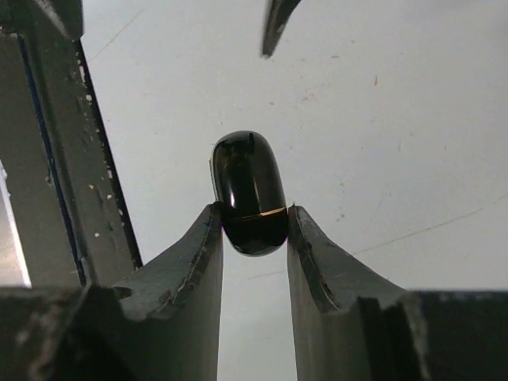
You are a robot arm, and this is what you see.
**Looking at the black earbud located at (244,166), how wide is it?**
0.8 inches

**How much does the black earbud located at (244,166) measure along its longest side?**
1.7 inches

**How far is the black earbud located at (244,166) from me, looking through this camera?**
5.4 inches

